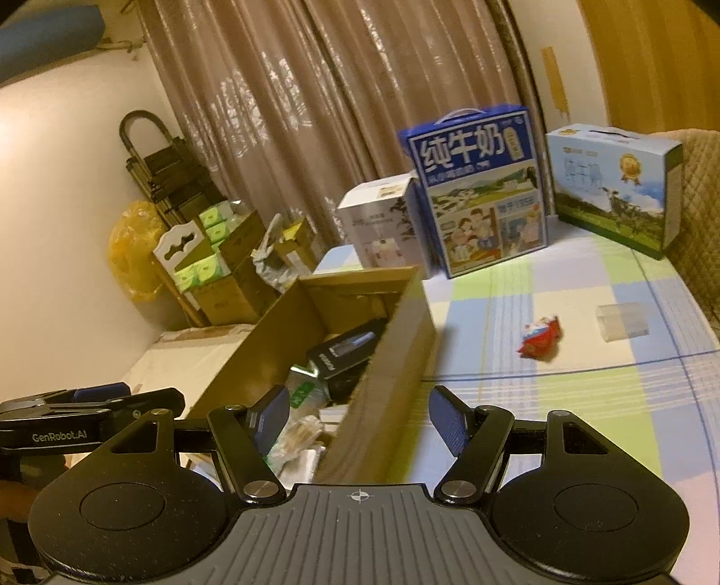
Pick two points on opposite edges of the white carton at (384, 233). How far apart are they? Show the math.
Real size ≈ 14.4 cm
Endpoints: (351, 243), (422, 222)
Apparent size = √((422 − 351)² + (243 − 222)²) = 74 px
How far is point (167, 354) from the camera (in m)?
1.433
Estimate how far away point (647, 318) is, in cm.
36.5
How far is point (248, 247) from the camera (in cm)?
138.1
